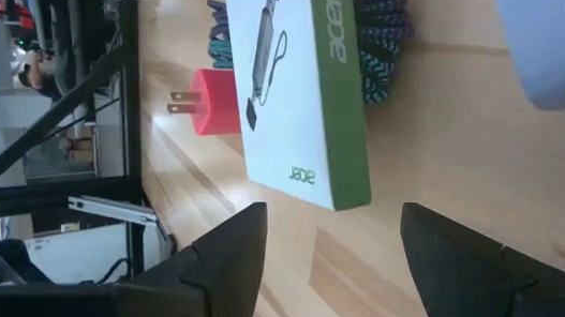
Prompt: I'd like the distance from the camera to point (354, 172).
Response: 11.1 centimetres.

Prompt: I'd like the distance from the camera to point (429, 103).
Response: 11.9 centimetres.

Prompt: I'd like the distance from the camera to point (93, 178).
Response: 58.3 centimetres.

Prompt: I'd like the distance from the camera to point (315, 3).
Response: 10.3 centimetres.

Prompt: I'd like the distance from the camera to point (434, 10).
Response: 11.4 centimetres.

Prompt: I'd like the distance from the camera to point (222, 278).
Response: 6.6 centimetres.

